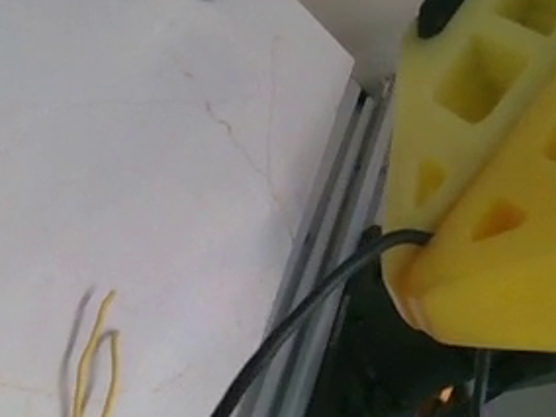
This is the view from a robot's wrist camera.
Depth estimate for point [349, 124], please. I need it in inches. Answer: ~24.1 in
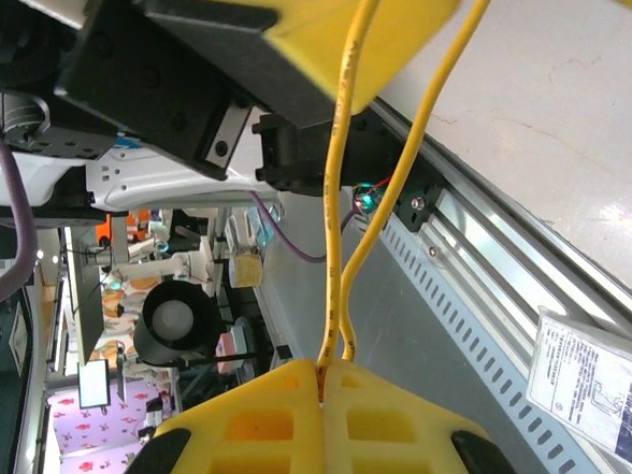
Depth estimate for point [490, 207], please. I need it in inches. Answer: ~14.0 in
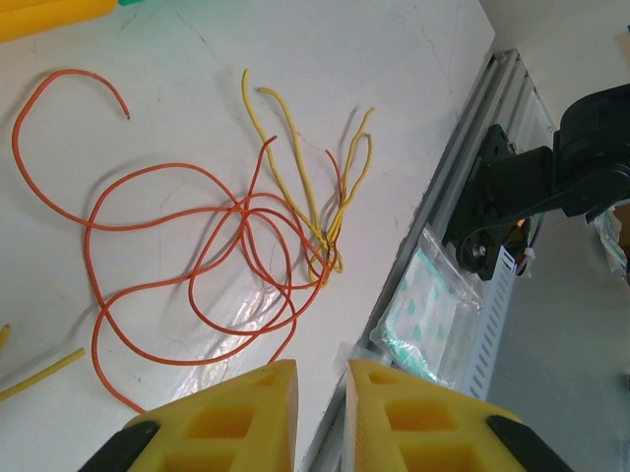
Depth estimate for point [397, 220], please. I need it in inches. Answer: ~11.9 in
